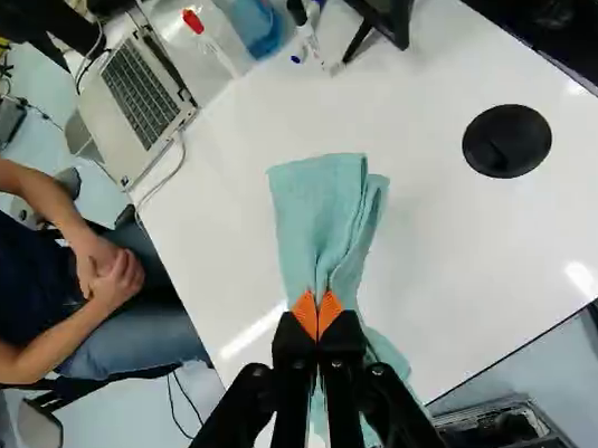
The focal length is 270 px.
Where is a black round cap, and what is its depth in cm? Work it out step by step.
Position in the image: (506, 140)
Edges: (506, 104), (506, 178)
Span in pixels = 178 − 104 = 74 px
Actual span ≈ 9.0 cm
Depth = focal length × actual span ÷ span in pixels = 270 × 9.0 ÷ 74 = 32.8 cm
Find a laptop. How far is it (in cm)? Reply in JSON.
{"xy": [141, 99], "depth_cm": 52.9}
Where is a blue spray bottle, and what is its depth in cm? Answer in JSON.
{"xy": [248, 17], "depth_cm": 38.4}
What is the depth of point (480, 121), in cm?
32.3
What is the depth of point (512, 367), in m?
0.926
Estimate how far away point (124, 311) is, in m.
0.720
